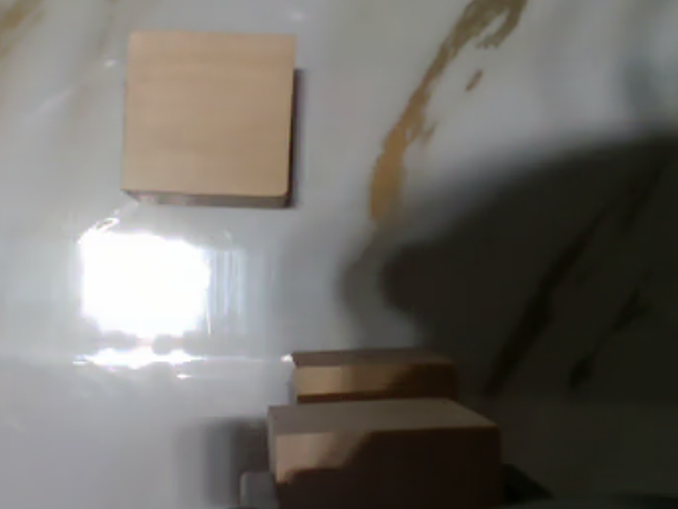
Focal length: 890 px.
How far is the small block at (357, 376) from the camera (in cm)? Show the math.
Real span ≈ 4.7 cm
Endpoints: (293, 376), (456, 376)
Apparent span = 456 − 293 = 163 px
Depth = focal length × real span / apparent span = 890 × 4.7 / 163 = 25.7 cm
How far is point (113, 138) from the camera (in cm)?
31.2
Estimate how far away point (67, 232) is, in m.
0.313
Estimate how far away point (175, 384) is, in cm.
31.3
